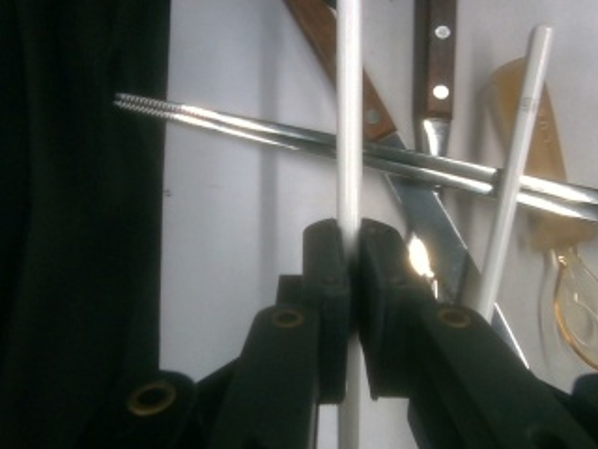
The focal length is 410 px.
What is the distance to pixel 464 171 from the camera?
6.11 inches

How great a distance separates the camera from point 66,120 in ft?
0.638

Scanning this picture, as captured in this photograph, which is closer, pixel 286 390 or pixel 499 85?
pixel 286 390

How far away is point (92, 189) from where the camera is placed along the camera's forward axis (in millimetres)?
188

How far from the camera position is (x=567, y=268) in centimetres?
16.7

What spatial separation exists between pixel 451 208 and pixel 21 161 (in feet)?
0.655

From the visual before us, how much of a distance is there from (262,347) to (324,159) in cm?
11.9

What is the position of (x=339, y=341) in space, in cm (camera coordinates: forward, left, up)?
(7.4, -0.7, -2.1)

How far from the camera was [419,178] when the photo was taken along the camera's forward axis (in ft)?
0.524

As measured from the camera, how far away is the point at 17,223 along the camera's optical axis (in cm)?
19.4

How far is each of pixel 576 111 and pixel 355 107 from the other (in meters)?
0.141

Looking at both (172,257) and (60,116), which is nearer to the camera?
(172,257)

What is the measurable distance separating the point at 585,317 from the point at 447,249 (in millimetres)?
67

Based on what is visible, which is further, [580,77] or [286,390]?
[580,77]

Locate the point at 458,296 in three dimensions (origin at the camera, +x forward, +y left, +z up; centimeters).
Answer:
(16.1, -6.5, -2.9)

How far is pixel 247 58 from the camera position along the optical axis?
0.176m

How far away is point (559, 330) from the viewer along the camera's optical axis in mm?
165
